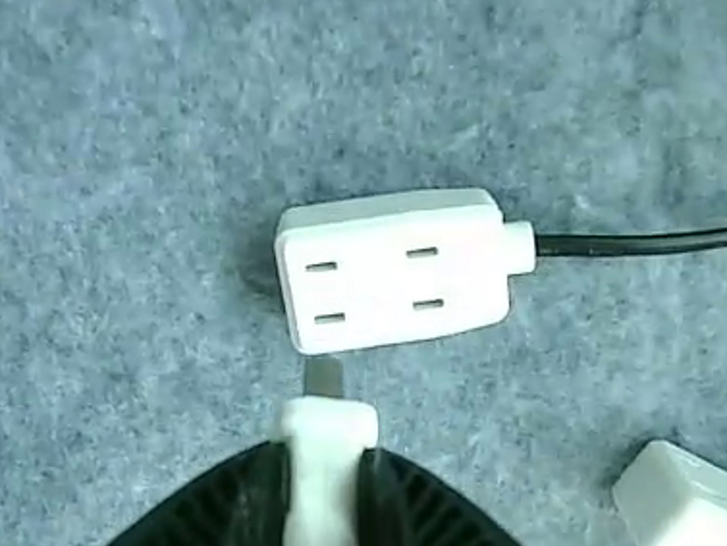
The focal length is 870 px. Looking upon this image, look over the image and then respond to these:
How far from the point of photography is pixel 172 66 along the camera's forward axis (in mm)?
192

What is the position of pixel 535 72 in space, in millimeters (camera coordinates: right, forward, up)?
(38, 197, 45)

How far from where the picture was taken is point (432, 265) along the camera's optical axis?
186 millimetres

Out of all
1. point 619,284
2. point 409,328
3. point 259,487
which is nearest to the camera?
point 259,487

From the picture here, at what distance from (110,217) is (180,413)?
5.0 centimetres

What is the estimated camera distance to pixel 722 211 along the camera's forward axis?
0.21m

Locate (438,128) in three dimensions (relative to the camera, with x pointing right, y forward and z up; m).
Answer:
(0.017, 0.199, 0.033)

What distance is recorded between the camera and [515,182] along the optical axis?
0.20 metres

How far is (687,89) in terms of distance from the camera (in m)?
0.20

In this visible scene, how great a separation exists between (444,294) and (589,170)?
47 mm

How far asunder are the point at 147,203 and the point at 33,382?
0.172 ft

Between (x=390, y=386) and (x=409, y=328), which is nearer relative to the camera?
(x=409, y=328)

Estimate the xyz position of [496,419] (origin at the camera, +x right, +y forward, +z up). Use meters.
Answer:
(0.034, 0.220, -0.037)

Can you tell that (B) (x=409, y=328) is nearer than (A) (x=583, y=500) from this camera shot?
Yes

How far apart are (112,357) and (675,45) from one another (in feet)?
0.49

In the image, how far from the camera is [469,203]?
188 millimetres

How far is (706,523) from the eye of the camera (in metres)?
0.20

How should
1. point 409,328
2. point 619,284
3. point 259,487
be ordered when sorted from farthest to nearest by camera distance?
point 619,284 > point 409,328 > point 259,487

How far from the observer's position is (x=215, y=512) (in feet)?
0.36

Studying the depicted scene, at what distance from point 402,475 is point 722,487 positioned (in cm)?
12.7

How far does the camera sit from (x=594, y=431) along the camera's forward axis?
0.22 m

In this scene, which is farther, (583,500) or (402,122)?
(583,500)

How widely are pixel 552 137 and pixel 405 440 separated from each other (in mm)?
83
